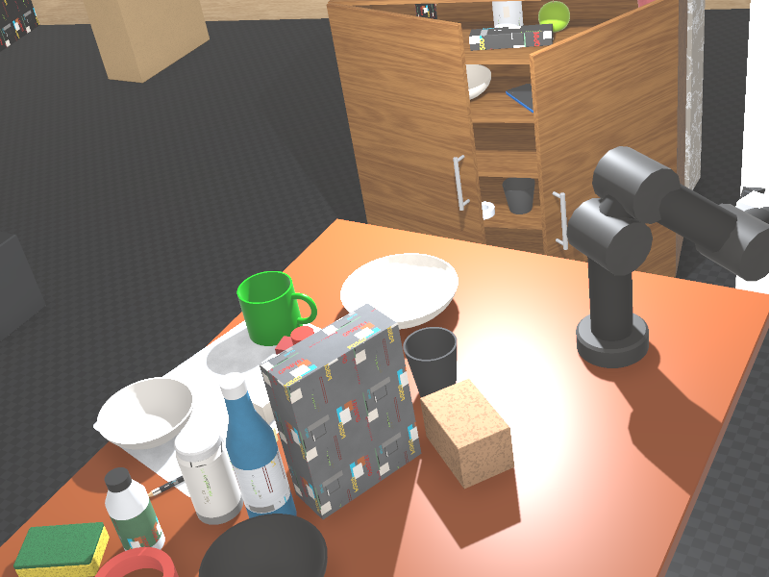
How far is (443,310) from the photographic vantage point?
1.583 meters

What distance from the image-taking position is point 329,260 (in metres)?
1.802

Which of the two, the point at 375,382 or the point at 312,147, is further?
the point at 312,147

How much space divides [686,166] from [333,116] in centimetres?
143.4

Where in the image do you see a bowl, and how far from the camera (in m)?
(146, 413), 1.524 m

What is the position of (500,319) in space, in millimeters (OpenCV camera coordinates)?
(179, 48, 1587)

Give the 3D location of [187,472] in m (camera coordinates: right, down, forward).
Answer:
(-0.243, 0.228, 1.268)

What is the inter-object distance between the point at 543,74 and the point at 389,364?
106.6 centimetres

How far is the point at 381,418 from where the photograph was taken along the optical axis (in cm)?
129.6

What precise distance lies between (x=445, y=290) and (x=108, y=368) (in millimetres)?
1449

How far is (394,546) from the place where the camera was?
1250 mm

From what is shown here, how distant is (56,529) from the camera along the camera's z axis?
4.333 ft

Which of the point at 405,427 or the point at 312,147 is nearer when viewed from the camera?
the point at 405,427

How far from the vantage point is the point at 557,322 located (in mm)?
1560

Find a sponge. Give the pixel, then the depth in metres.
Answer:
(62, 550), 1.288 metres

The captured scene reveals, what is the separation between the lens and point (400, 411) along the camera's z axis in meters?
1.313

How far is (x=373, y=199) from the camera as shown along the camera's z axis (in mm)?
2829

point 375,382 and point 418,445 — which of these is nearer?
point 375,382

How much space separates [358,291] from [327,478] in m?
0.455
